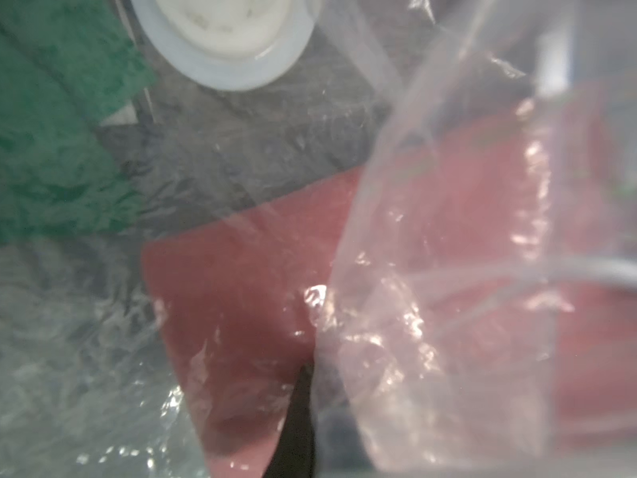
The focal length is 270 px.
Query: What distance separates the spot at pixel (307, 83) from the camera?
Result: about 11.6cm
Query: What distance separates the spot at pixel (81, 196) from the camera?
Result: about 9.4cm
Query: What distance separates the spot at pixel (43, 340) from the camera?
Result: about 9.5cm
Query: What distance separates the spot at pixel (351, 400) from the camera?
Result: about 10.4cm
